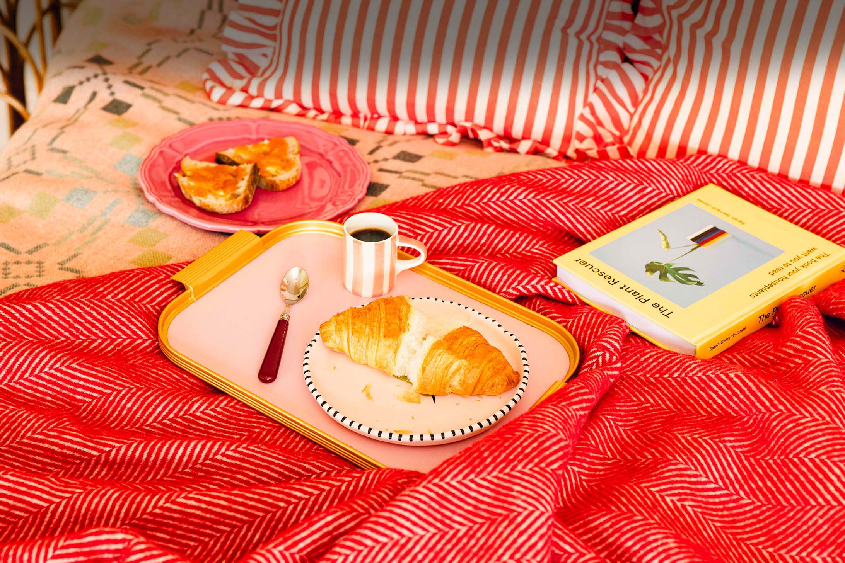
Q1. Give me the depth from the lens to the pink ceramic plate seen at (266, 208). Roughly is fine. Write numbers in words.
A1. One hundred thirty-two centimetres.

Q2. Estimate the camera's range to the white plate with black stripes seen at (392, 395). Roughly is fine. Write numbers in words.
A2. Ninety-nine centimetres.

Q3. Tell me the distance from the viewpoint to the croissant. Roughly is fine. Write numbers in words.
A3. Ninety-nine centimetres.

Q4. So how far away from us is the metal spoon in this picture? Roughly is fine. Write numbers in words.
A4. One hundred four centimetres.

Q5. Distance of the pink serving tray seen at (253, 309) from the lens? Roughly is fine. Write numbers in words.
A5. One hundred ten centimetres.

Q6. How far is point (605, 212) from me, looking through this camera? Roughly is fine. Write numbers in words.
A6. One hundred twenty-three centimetres.

